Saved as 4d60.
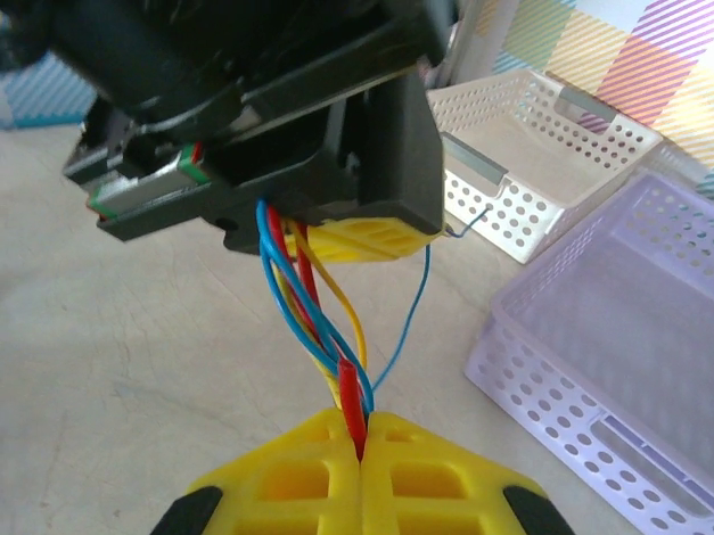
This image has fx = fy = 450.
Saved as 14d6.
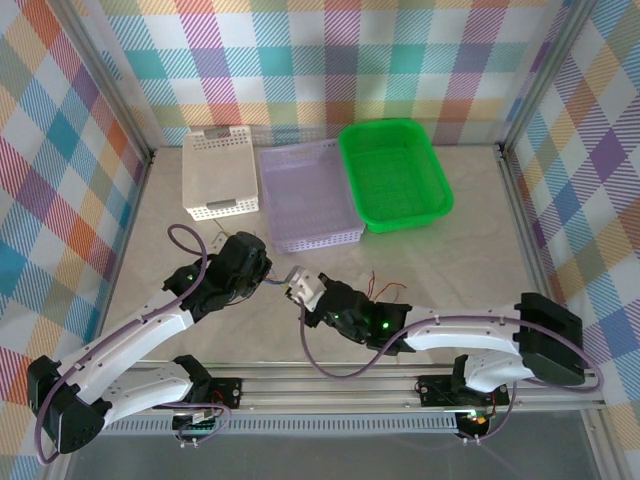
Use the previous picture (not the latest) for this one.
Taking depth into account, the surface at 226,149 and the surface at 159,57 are 2.3 cm apart.
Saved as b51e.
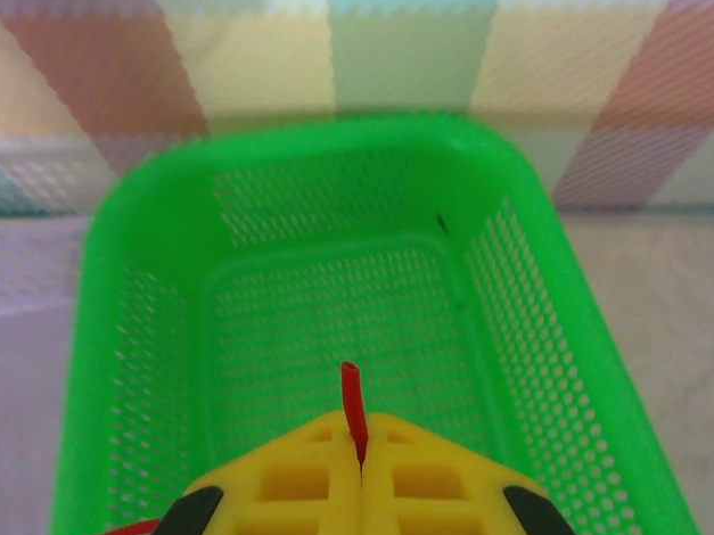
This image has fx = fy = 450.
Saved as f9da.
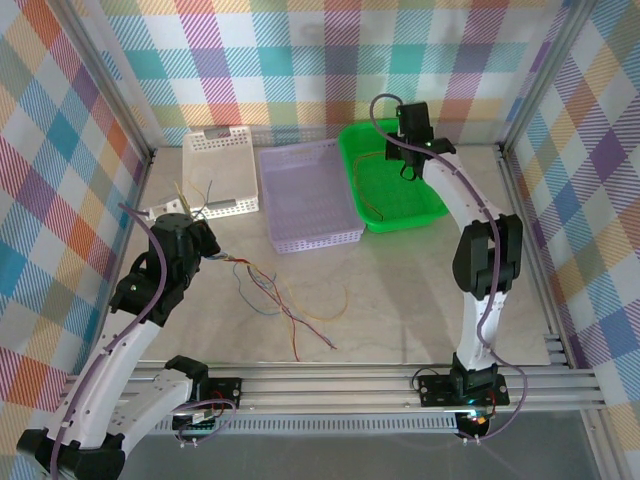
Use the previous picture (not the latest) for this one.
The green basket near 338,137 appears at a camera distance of 28.2 cm.
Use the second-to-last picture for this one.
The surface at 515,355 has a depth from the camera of 28.0 cm.
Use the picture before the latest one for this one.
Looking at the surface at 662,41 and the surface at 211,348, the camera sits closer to the surface at 662,41.
